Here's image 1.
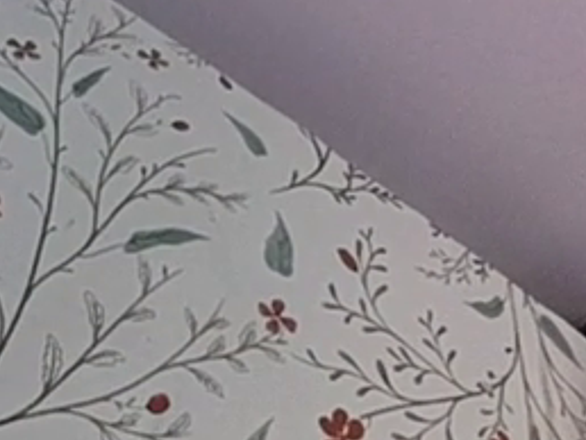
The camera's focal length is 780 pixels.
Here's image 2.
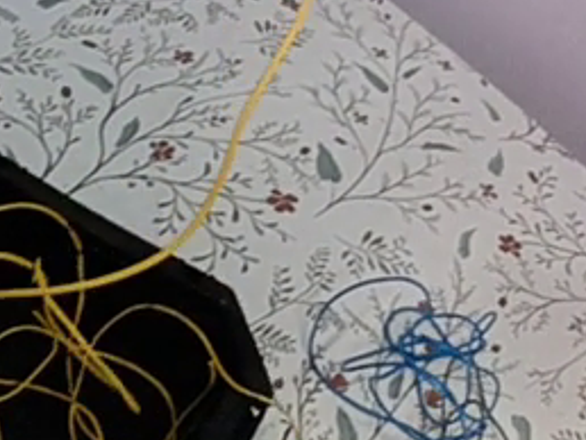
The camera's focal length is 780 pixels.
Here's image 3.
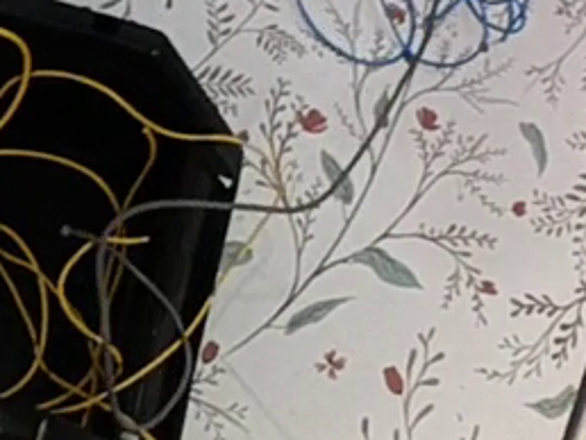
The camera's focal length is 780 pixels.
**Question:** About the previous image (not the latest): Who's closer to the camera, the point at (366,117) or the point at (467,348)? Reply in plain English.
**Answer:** Of the point at (366,117) and the point at (467,348), the one in front from the camera's view is the point at (467,348).

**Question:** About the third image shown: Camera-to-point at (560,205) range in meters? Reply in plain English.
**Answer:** Along the camera's viewing axis, the point at (560,205) is 0.346 m out.

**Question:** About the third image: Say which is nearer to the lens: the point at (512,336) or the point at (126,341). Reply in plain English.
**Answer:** Between the point at (512,336) and the point at (126,341), the one closer to the camera is the point at (126,341).

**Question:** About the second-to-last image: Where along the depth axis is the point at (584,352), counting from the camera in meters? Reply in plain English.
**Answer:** The estimated depth of the point at (584,352) from the camera is 0.470 m.

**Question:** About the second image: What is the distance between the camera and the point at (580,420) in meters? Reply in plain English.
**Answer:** In camera coordinates, the point at (580,420) has a depth of 0.434 m.

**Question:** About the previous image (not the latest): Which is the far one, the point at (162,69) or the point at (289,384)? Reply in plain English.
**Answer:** As for the point at (162,69) and the point at (289,384), the farther away is the point at (162,69).

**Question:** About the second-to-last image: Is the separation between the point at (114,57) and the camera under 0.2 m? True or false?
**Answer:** false

